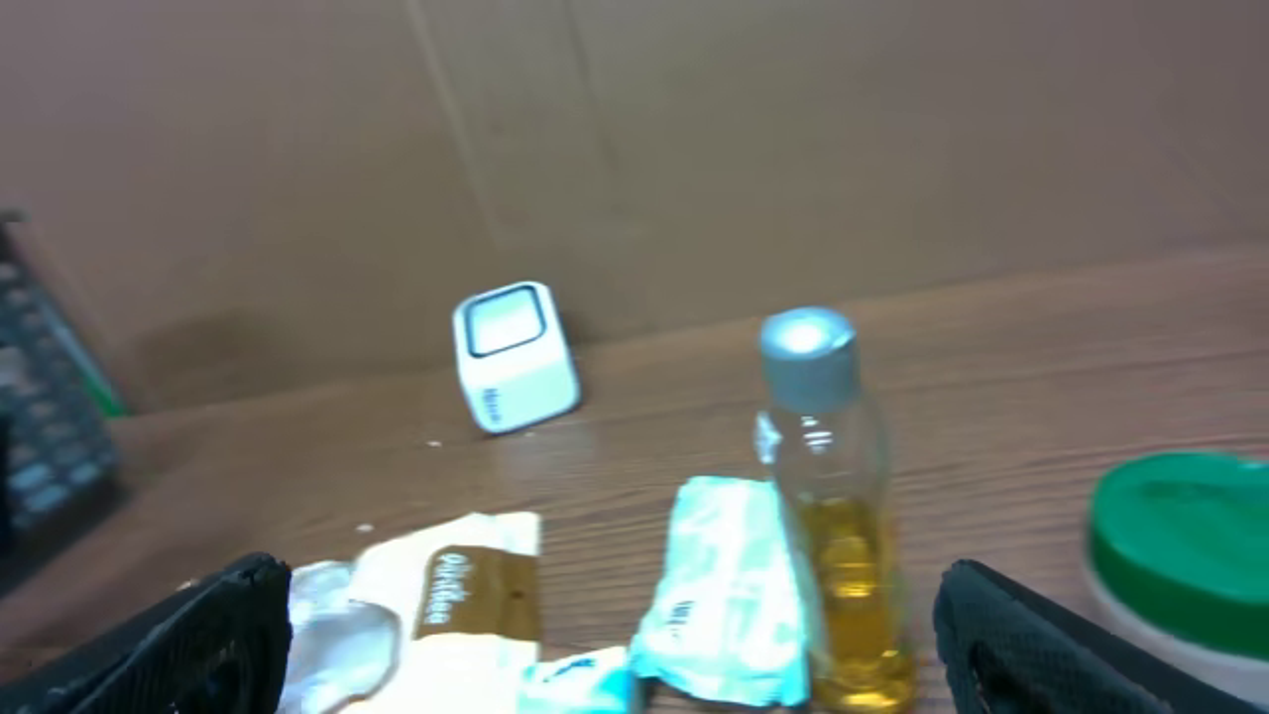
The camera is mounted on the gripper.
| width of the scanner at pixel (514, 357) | 3.6 inches |
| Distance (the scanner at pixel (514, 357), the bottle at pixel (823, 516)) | 14.1 inches |
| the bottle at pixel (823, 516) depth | 8.5 inches |
